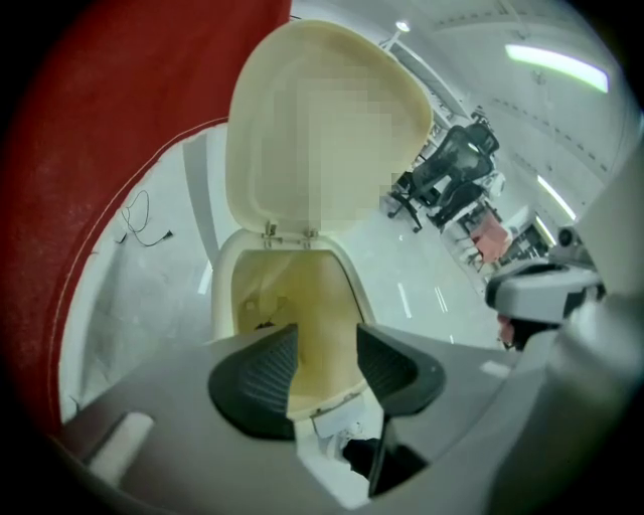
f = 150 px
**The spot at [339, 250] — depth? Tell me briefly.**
About 10.4 inches.

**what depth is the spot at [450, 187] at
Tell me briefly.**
41.5 inches, roughly.

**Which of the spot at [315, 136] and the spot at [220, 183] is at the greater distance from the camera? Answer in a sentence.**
The spot at [220, 183] sits farther back.

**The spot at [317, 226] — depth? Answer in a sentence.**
It's roughly 9.5 inches from the lens.

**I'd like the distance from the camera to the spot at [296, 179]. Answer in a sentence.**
I'd say 6.2 inches.

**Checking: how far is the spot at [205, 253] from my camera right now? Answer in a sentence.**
That's 20.6 inches.

